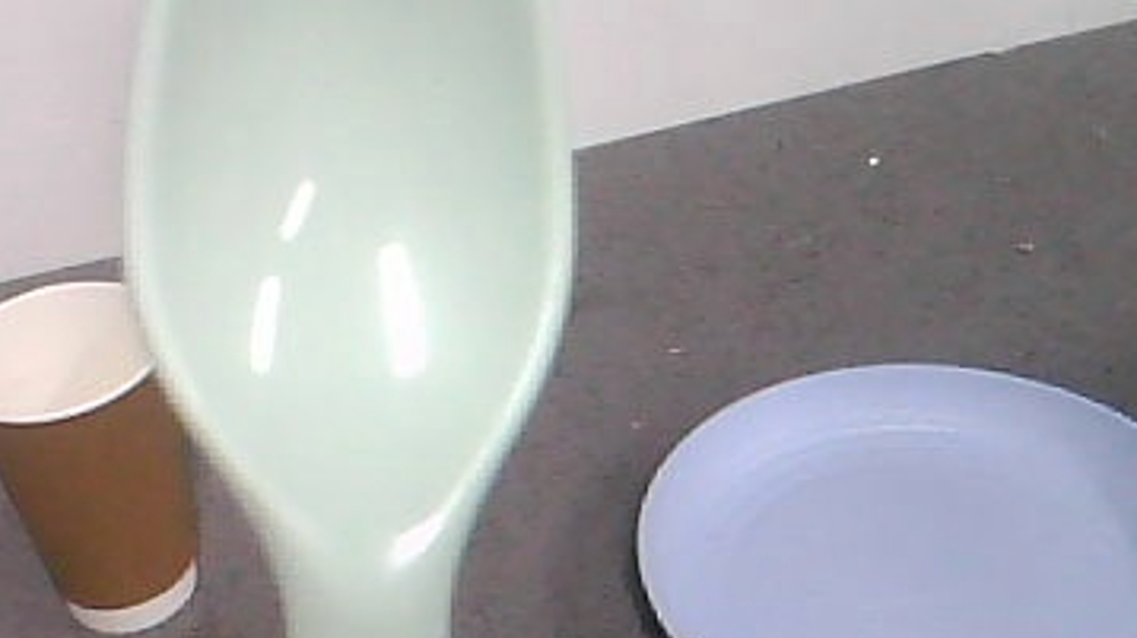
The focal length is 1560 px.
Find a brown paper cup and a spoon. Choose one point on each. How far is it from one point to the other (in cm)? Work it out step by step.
Brown paper cup: at (52, 372), depth ≈ 63.0 cm
Spoon: at (347, 176), depth ≈ 15.2 cm
Gap in the image plane ≈ 12.4 cm
Depth gap = 63.0 - 15.2 = 47.8 cm
Distance = √(gap in the image plane² + depth gap²) = √(12.4² + 47.8²) = 49.4 cm
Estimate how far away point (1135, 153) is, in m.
0.832
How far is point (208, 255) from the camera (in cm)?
14.7
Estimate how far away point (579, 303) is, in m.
0.796
